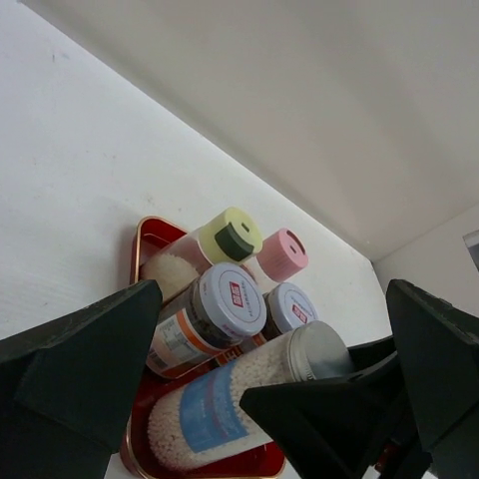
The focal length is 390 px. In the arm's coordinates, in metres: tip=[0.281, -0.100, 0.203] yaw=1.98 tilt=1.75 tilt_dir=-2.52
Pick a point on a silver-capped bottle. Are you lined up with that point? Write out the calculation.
Silver-capped bottle: pixel (232, 399)
Where the gripper would land, going straight down: (25, 454)
Offset right in the image ≈ 0.067 m
Offset up in the image ≈ 0.028 m
Image right, in the arm's axes = (cos(yaw), sin(yaw)) = (cos(1.98), sin(1.98)) = (-0.398, 0.917)
Image up, in the arm's axes = (-sin(yaw), cos(yaw)) = (-0.917, -0.398)
Move = offset right × image right + offset up × image up = 0.067 × (-0.398, 0.917) + 0.028 × (-0.917, -0.398) = (-0.052, 0.050) m
Target = tip + move = (0.281, -0.100) + (-0.052, 0.050) = (0.229, -0.050) m
Length of the move = √((-0.052)² + 0.050²) = 0.072 m
Lined up (within 0.02 m)? 0.072 ≥ 0.02, so no
